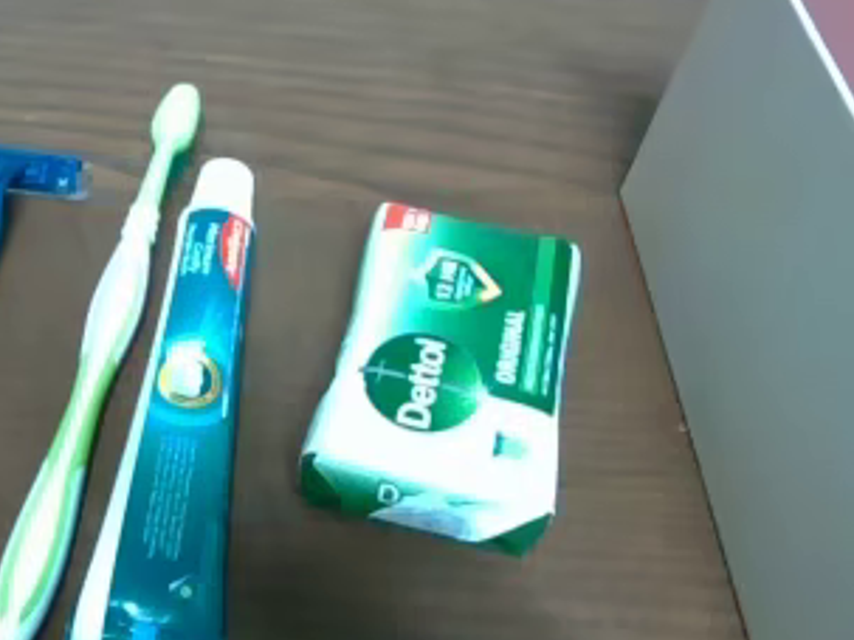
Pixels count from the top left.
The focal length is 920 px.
Question: Looking at this photo, what's the depth of the green toothbrush? Give it in cm.
Answer: Roughly 20.2 centimetres from the viewpoint.

Question: Tell me how wide the soap located at (429,446) is. Give it in cm.
Answer: Best guess: 5.2 centimetres.

Question: The toothpaste tube located at (147,624) is how far from the camera? Give it in cm.
Answer: Its depth is about 19.7 centimetres.

